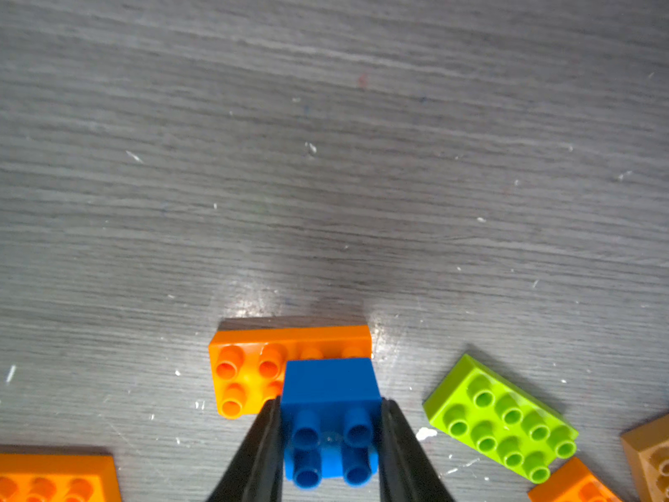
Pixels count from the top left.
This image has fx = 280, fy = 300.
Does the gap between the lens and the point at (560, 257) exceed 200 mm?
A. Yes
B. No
B. No

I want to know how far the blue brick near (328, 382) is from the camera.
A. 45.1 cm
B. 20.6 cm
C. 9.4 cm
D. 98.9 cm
C. 9.4 cm

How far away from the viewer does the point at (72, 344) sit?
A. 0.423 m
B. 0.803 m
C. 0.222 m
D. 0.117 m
D. 0.117 m

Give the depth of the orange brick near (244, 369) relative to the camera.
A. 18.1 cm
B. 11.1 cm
B. 11.1 cm

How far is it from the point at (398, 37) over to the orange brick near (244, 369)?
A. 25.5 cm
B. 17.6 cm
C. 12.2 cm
C. 12.2 cm

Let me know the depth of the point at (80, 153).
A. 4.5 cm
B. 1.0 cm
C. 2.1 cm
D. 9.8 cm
D. 9.8 cm

